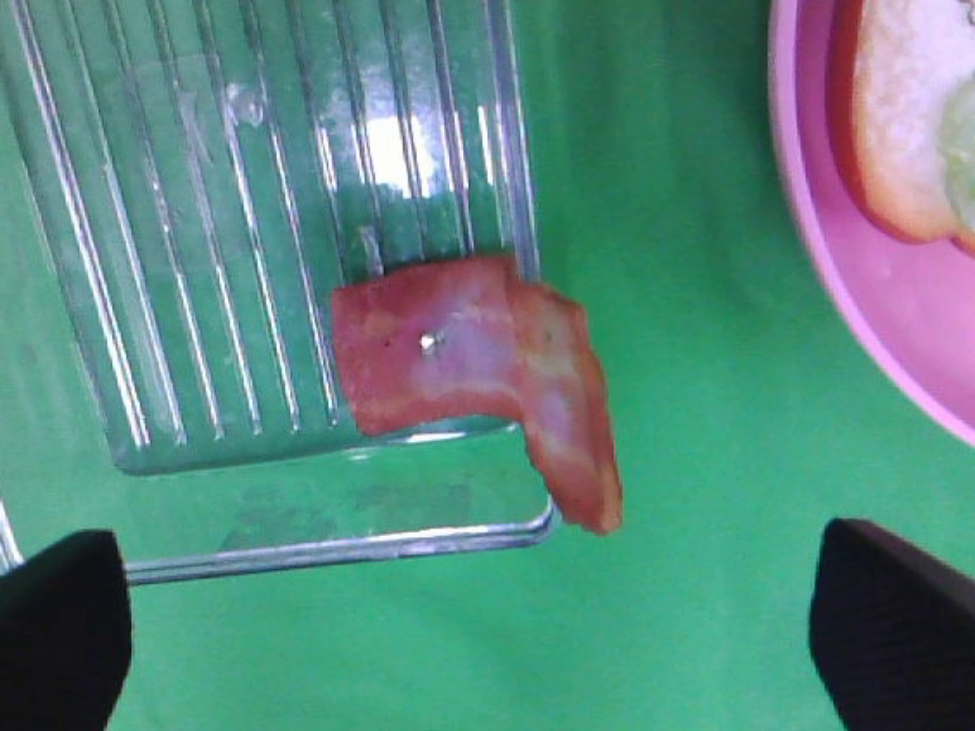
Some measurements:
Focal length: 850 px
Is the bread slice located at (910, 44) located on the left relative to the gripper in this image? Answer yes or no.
No
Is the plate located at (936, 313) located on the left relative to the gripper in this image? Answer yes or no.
No
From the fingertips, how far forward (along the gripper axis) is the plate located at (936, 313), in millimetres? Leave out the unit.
94
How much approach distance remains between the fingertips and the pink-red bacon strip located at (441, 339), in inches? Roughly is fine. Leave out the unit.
4
